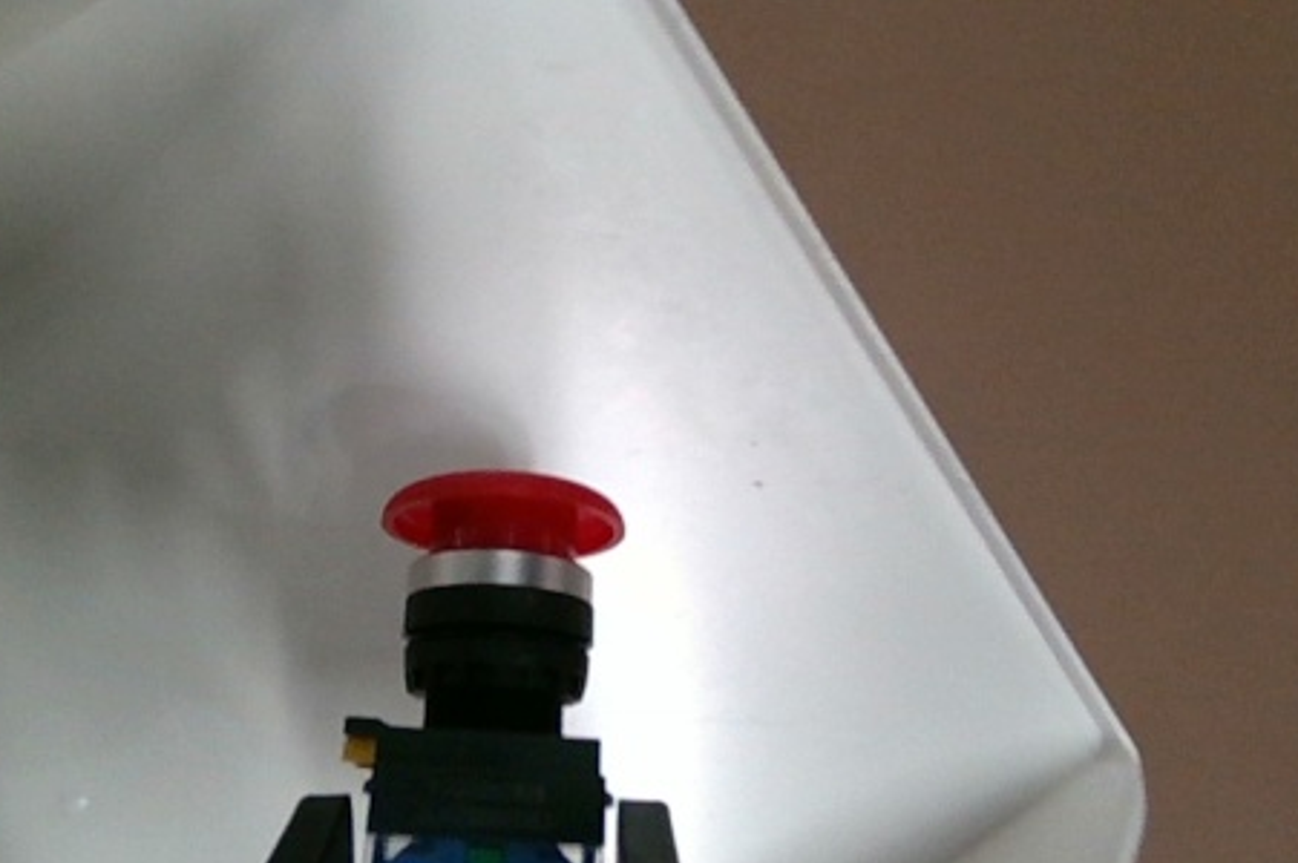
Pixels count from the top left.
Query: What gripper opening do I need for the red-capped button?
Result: Roughly 1.2 cm.
